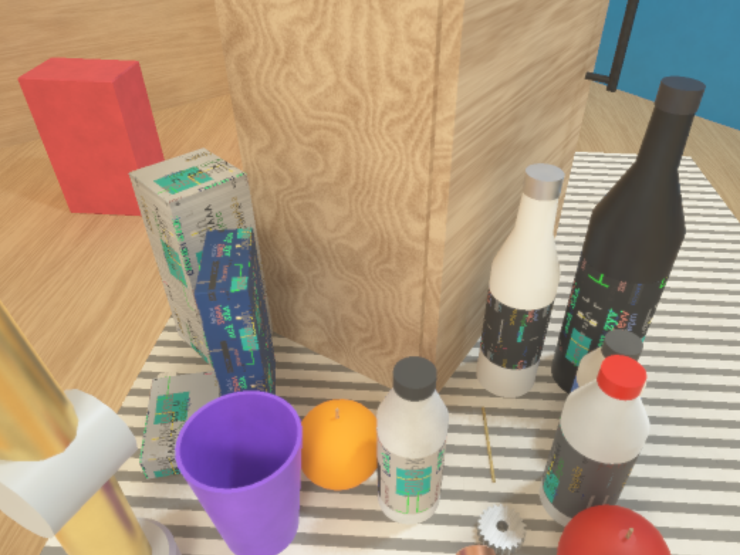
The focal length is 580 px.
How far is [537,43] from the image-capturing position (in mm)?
465

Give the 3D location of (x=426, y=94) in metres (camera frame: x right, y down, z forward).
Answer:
(0.038, -0.119, 0.379)

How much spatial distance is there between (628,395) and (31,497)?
1.151 ft

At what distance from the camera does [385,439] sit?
407 millimetres

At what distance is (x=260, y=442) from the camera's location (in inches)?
17.77

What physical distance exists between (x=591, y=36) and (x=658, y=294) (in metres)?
0.287

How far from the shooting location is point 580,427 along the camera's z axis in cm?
39.5

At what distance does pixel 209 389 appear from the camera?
0.546 meters

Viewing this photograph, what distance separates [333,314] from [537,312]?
7.67 inches

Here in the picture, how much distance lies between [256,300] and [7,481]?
223mm

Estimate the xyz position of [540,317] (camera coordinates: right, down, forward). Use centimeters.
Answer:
(15.2, 3.6, 50.1)

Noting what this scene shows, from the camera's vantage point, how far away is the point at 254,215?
55.3 cm

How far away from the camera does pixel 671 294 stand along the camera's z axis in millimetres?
684

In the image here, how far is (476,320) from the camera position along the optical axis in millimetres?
591

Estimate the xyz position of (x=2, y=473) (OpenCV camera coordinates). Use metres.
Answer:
(-0.183, 0.099, 0.298)

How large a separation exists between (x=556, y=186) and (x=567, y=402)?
16.3 cm

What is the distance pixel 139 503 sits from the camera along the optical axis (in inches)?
19.03
